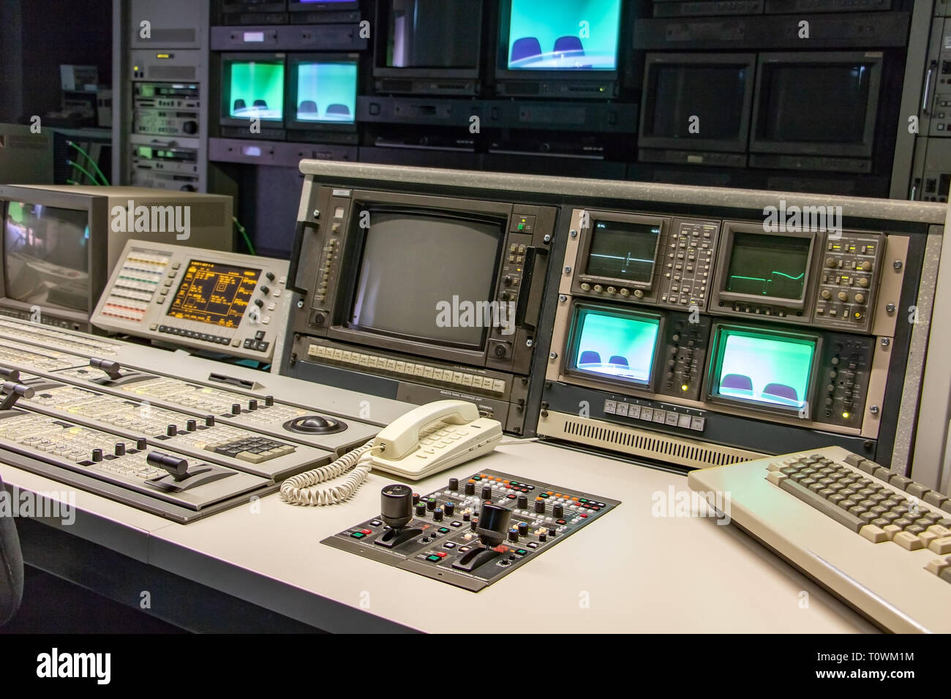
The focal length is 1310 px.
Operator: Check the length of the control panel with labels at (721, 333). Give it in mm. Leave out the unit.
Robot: 465
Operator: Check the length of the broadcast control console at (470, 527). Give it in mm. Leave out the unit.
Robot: 338
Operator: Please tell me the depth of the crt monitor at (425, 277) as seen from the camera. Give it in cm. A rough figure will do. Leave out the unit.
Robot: 202
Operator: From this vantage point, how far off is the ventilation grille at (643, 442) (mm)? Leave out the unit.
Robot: 1803
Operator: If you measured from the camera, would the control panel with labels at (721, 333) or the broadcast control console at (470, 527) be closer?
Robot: broadcast control console
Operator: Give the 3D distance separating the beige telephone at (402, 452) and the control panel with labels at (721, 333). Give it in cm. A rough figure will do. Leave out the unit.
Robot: 46
